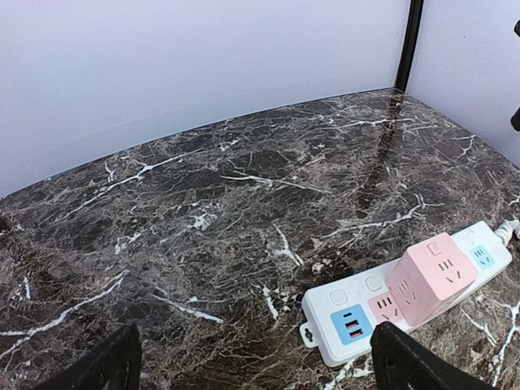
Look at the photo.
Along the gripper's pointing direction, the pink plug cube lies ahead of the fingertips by 9.1 centimetres.
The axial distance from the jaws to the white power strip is 12.7 centimetres.
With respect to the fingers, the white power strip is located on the right.
